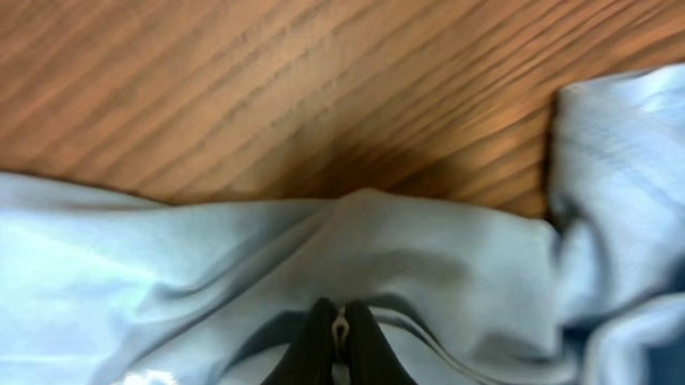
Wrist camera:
Operator: How far away does the point at (x=650, y=321) sit from the point where this was shot?
(a) 2.4 inches
(b) 5.0 inches
(c) 10.1 inches
Robot: b
Operator: Tell me if the point at (x=255, y=287) is nearer to the camera than 8 inches.
(a) No
(b) Yes
Robot: b
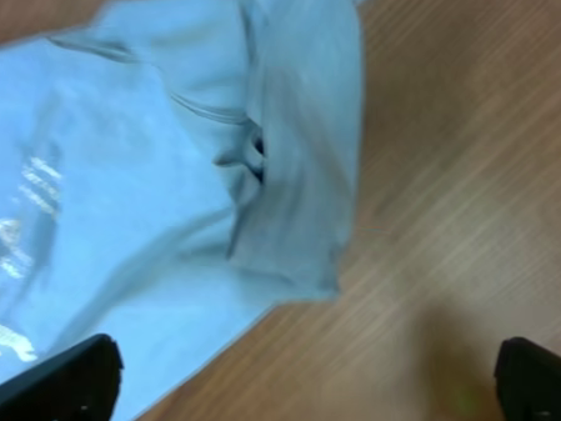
Operator: How far away does the point at (x=471, y=151) sit from the point where this was shot?
(a) 8.8 inches
(b) 5.8 inches
Robot: a
Operator: Tell me if the point at (x=429, y=346) is nearer to the camera than 20 inches.
(a) Yes
(b) No
Robot: a
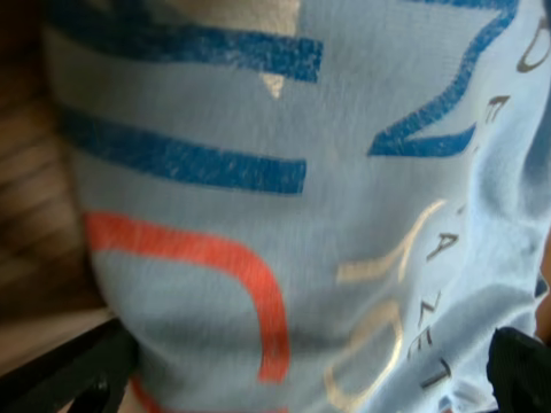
Operator: How far away does the point at (x=206, y=329) sit from the point where this was shot?
(a) 1.4 inches
(b) 3.7 inches
(c) 2.3 inches
(d) 5.9 inches
Robot: b
Operator: Tell me if the point at (x=484, y=298) is nearer to the camera than 15 inches.
(a) Yes
(b) No
Robot: a
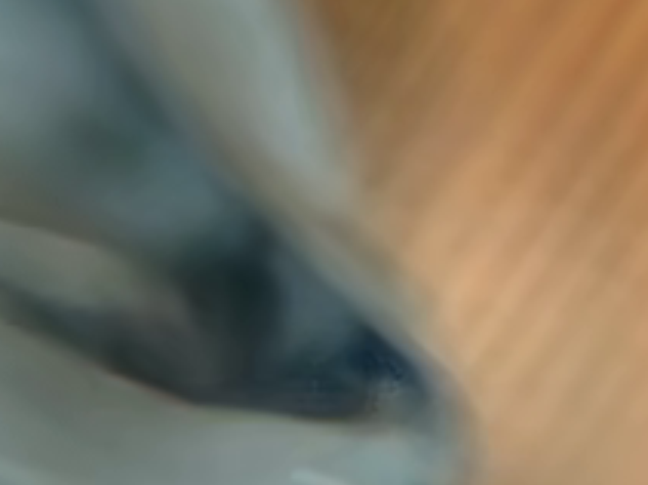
Operator: How far away does the point at (x=403, y=204) sit from the point where this was shot?
(a) 7.0 inches
(b) 3.3 inches
(c) 4.8 inches
(d) 10.3 inches
Robot: a
Operator: Tell me if the point at (x=351, y=339) is nearer to the camera than 12 inches.
(a) No
(b) Yes
Robot: b
